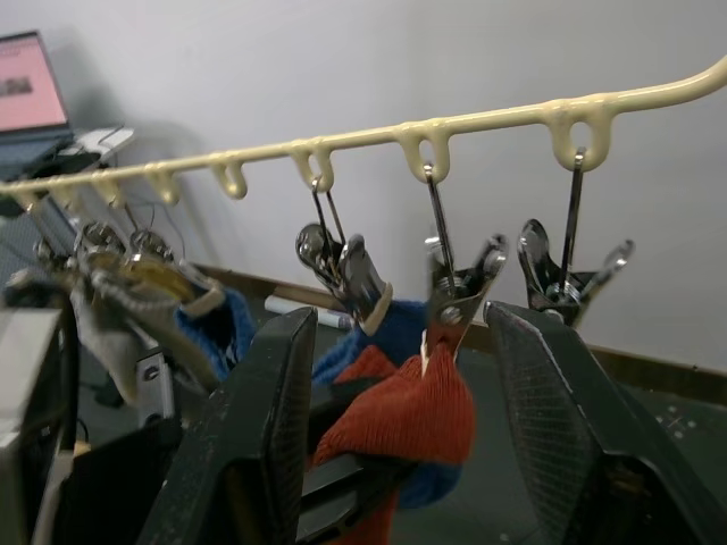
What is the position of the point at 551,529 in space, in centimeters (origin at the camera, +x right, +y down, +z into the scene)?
(3.0, 4.2, 7.1)

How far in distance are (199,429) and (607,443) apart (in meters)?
0.056

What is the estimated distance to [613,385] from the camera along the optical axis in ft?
0.222

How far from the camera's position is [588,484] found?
6.1 centimetres

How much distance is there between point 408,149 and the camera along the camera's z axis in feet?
0.465

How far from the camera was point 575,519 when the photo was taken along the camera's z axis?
0.214 ft

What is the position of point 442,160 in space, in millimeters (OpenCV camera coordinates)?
(25, -34, 140)

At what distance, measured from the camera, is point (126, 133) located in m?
0.962

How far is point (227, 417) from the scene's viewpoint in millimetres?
64

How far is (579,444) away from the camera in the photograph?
0.063 metres

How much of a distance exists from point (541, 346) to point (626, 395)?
0.015 m

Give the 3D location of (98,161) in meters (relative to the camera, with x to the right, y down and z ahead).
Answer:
(-0.543, -0.218, 0.905)

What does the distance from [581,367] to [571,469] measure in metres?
0.015

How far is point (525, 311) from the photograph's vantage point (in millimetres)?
91

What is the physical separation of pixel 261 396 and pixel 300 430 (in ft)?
0.042

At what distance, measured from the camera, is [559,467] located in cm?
6.8
